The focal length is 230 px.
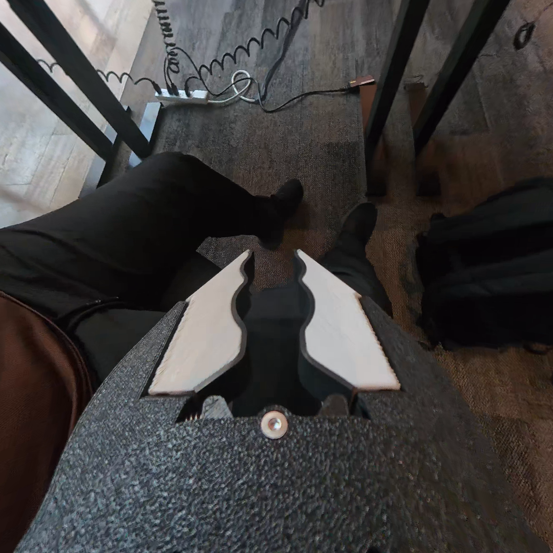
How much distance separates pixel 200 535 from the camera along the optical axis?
0.038 meters

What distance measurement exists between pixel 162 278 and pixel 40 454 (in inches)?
8.99

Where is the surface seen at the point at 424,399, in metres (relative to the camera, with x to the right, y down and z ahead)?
(0.039, 0.032, 0.061)

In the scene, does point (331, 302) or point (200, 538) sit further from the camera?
point (331, 302)

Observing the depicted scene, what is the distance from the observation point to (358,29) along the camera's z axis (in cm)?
119.1

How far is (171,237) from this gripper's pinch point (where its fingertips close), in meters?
0.281

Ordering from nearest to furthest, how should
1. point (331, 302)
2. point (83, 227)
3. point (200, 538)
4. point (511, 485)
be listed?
1. point (200, 538)
2. point (331, 302)
3. point (83, 227)
4. point (511, 485)

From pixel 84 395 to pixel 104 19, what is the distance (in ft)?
7.745

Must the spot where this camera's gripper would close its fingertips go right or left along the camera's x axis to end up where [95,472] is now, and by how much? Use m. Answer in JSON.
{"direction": "left", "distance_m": 0.036}

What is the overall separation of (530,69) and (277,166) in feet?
3.746

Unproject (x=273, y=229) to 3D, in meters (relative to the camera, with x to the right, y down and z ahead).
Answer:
(-0.010, -0.164, 0.811)

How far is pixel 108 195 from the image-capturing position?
1.124ft

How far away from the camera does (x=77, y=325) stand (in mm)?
247

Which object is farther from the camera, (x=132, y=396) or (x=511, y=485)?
(x=511, y=485)

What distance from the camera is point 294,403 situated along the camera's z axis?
7.66 inches

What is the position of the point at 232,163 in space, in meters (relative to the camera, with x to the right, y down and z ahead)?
(-0.196, -0.501, 1.030)

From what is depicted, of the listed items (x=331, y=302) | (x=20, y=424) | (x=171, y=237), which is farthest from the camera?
(x=171, y=237)

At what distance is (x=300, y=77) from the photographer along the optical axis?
113.8 cm

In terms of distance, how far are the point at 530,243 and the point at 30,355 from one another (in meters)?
0.689

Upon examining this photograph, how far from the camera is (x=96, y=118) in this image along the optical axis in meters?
1.214

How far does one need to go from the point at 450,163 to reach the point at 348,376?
3.794ft

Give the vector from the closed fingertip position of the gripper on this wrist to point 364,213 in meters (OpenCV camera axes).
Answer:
(0.290, -0.194, 0.609)

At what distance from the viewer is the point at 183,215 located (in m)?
0.391

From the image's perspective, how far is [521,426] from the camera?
0.632 metres

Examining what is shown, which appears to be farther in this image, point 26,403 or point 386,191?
point 386,191

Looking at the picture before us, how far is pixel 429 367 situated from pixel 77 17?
2639 mm

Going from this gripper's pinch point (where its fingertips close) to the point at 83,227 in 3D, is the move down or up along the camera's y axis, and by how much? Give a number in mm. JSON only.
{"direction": "up", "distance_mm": 50}
